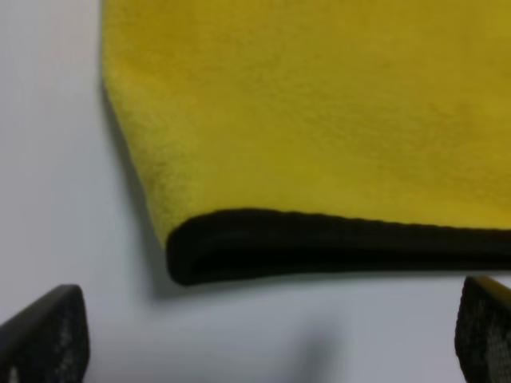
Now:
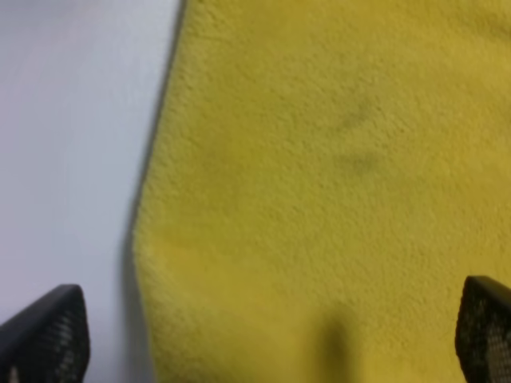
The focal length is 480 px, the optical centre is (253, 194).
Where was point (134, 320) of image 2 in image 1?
[117, 149]
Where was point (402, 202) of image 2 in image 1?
[361, 12]
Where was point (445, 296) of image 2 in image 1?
[419, 105]
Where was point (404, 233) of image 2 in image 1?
[367, 44]
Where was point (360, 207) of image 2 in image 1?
[318, 21]
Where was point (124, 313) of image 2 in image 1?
[107, 143]
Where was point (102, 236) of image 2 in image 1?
[71, 71]
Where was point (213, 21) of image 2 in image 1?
out of view
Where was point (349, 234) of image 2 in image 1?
[310, 50]
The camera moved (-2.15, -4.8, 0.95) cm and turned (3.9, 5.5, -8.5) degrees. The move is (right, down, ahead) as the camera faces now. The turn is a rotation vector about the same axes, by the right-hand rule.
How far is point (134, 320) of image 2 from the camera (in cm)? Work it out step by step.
In image 1: (117, 149)
Lens distortion: small
Without the rotation = (117, 149) rotated by (-3.9, -5.5, 8.5) degrees = (73, 157)
Parallax in y = 157 − 320 = -163 px
Pixels from centre = 157 − 194 = -37 px
Depth = (focal length × move down − pixels from centre × move ahead) ÷ parallax = (480 × (-4.8) − (-37) × 0.95) ÷ (-163) = (-2304 − (-35.15)) ÷ (-163) = -2268.85 ÷ (-163) = 13.9 cm
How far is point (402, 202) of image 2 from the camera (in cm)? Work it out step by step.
In image 1: (361, 12)
Lens distortion: small
Without the rotation = (361, 12) rotated by (-3.9, -5.5, 8.5) degrees = (334, 65)
Parallax in y = 65 − 202 = -137 px
Pixels from centre = 65 − 194 = -129 px
Depth = (focal length × move down − pixels from centre × move ahead) ÷ parallax = (480 × (-4.8) − (-129) × 0.95) ÷ (-137) = (-2304 − (-122.55)) ÷ (-137) = -2181.45 ÷ (-137) = 15.9 cm
